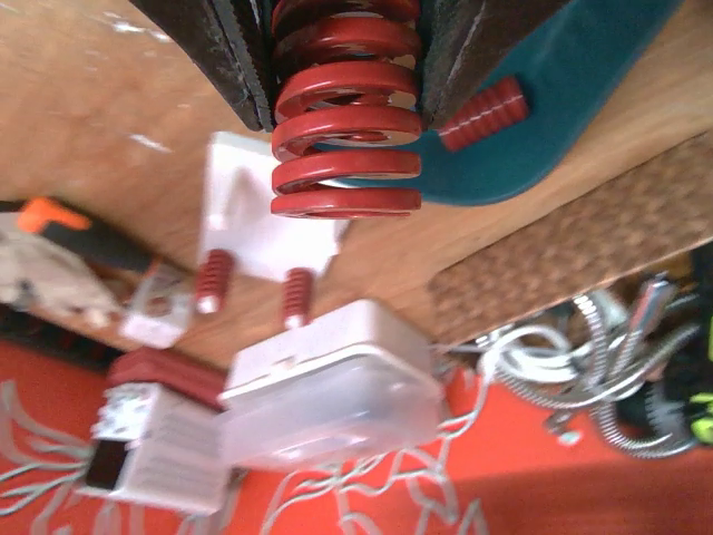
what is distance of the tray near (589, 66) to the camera approx. 23.0cm
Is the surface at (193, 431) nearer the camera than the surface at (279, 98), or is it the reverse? the surface at (279, 98)
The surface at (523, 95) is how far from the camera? approx. 26.4cm
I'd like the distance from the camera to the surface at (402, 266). approx. 45.1cm
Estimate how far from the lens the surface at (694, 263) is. approx. 29.2cm
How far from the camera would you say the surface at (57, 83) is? approx. 30.0cm
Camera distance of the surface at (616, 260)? approx. 30.8cm
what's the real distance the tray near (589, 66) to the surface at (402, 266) approx. 25.7cm
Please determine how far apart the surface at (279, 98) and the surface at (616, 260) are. approx. 30.7cm
